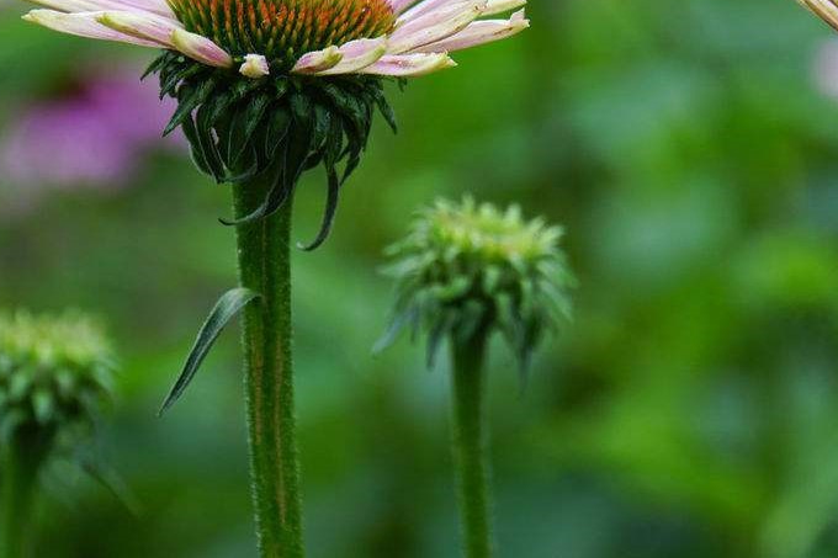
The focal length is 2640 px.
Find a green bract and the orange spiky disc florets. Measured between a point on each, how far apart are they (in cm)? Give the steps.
Green bract: pixel (272, 126), depth ≈ 29.4 cm
Orange spiky disc florets: pixel (275, 8), depth ≈ 30.0 cm
Difference across the image ≈ 1.3 cm
Depth difference = 30.0 - 29.4 = 0.6 cm
Distance = √(difference across the image² + depth difference²) = √(1.3² + 0.6²) = 1.4 cm
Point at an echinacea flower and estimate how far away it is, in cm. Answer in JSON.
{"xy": [268, 31], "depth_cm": 29.8}
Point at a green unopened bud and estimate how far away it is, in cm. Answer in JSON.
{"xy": [478, 277], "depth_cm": 34.9}
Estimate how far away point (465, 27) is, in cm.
29.9
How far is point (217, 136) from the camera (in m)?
0.299
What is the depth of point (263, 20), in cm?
29.8
